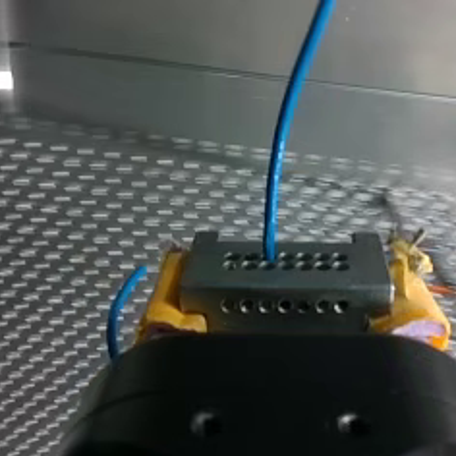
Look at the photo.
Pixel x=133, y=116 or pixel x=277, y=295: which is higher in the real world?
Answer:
pixel x=277, y=295
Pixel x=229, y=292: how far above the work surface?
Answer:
321 mm
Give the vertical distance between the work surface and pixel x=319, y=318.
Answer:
322 mm
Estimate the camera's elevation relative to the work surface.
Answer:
427 mm
